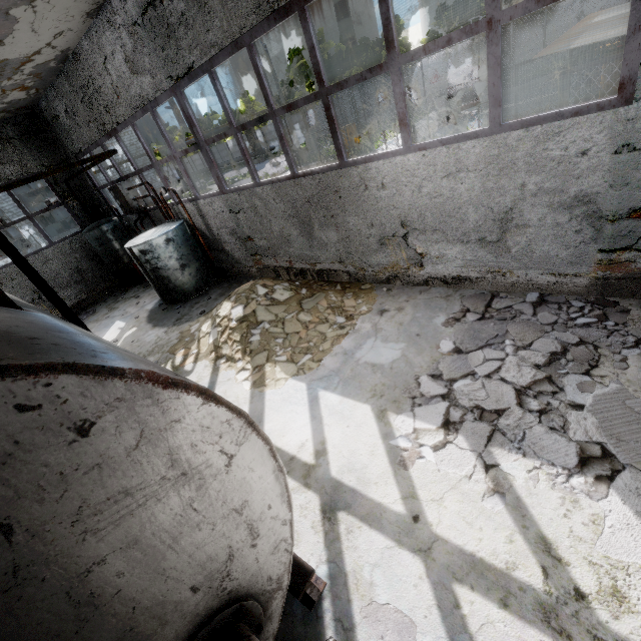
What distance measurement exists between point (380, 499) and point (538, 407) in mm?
2168

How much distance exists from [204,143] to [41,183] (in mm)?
38912

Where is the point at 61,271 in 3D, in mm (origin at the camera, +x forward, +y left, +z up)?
(13328, 10767, 2020)

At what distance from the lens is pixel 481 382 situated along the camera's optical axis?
431 cm

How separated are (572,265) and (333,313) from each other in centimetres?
417

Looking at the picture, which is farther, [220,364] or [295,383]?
[220,364]

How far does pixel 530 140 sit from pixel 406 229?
2302mm

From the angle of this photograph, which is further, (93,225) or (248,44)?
(93,225)

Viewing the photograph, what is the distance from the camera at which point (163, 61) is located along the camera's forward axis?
23.0ft

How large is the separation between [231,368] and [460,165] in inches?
215

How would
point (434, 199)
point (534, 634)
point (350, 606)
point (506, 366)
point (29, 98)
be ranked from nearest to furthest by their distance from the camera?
point (534, 634) < point (350, 606) < point (506, 366) < point (434, 199) < point (29, 98)

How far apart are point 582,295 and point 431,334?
93.3 inches

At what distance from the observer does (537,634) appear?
2457 millimetres

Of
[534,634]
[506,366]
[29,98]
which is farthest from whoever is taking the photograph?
[29,98]

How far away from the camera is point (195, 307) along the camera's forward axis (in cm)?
983

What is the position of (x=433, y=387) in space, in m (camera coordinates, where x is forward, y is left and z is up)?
(4.60, -1.62, -0.96)

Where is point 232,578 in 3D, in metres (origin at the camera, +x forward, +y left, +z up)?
(2.21, 0.60, -1.77)

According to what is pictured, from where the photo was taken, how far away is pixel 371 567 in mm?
3137

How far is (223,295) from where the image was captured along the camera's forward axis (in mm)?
9875

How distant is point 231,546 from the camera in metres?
2.16

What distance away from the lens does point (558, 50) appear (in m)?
5.42

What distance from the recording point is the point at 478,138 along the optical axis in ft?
15.1

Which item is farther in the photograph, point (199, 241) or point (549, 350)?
point (199, 241)
